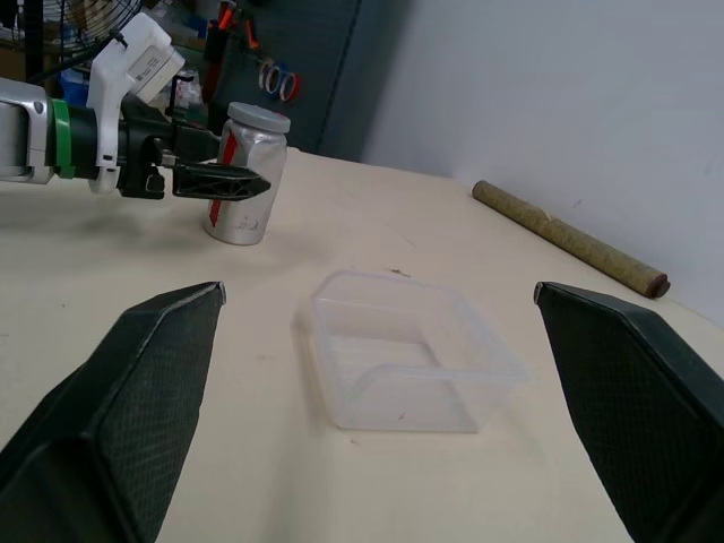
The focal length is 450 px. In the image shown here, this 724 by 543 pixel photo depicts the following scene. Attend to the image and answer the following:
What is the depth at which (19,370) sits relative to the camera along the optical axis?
0.214m

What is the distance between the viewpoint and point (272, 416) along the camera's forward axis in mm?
237

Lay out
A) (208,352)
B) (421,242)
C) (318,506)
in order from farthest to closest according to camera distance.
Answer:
(421,242)
(318,506)
(208,352)

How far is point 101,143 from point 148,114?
0.143 feet

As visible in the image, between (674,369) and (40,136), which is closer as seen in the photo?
(674,369)

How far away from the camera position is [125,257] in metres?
0.332

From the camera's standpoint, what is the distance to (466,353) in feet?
1.062

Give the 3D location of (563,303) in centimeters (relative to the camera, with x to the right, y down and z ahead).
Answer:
(4.3, 0.7, 9.1)

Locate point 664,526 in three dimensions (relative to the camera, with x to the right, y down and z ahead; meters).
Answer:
(0.044, 0.037, 0.062)

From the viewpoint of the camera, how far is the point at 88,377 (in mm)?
60

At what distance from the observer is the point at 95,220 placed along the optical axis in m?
0.369

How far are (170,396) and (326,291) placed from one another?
0.250m

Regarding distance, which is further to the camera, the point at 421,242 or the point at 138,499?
the point at 421,242

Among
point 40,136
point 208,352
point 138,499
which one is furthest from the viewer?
point 40,136

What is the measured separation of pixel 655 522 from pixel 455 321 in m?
0.278

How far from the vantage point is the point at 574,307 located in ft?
0.284

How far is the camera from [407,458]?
0.239 meters

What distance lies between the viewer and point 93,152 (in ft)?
0.956

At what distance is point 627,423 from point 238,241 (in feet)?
1.208

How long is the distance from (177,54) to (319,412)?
0.830 ft

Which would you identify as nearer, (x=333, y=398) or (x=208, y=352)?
(x=208, y=352)

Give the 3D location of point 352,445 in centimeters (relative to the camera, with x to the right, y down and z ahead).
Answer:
(-0.2, 9.4, 23.6)

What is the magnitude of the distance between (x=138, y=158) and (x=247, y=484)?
0.231 meters
